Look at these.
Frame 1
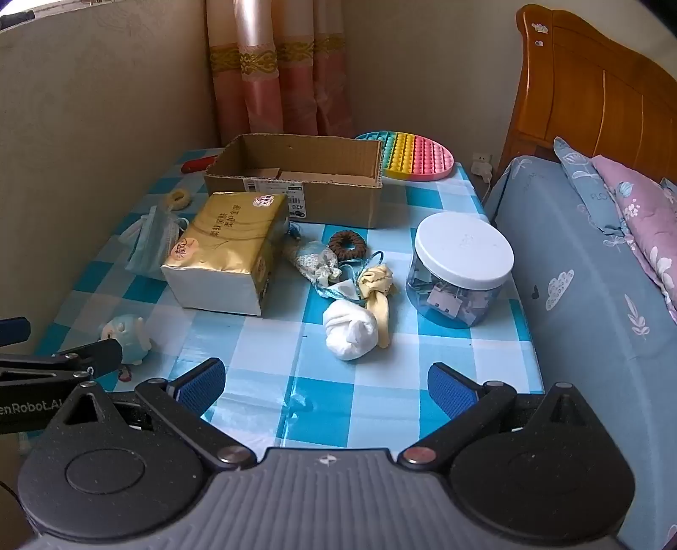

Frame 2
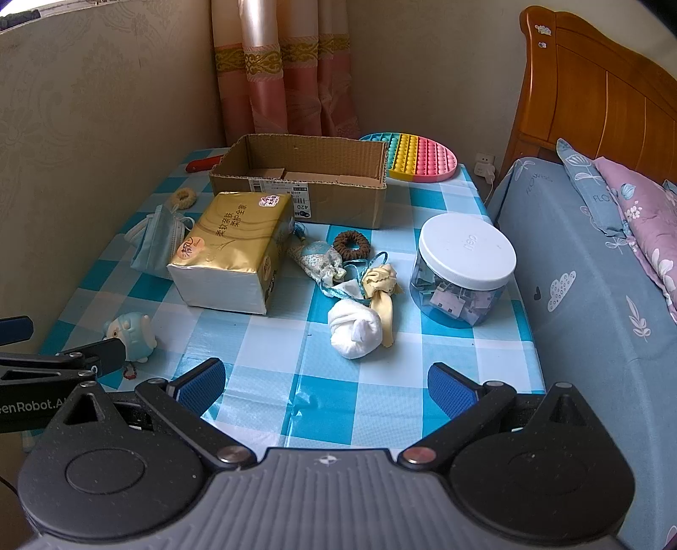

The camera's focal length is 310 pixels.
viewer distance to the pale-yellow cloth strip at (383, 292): 300 mm
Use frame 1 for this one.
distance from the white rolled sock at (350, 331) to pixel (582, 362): 605 mm
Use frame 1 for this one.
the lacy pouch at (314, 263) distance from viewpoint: 319 mm
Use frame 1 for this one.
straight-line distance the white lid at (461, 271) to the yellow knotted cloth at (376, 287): 81 mm
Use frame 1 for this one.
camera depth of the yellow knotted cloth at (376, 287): 292 mm
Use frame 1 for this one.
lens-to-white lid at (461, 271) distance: 249 mm
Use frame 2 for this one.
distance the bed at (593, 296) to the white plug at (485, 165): 843 mm
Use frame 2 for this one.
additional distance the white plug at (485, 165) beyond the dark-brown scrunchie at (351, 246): 770 mm
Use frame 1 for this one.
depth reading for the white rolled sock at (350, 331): 251 mm
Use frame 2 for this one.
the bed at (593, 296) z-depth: 510 mm
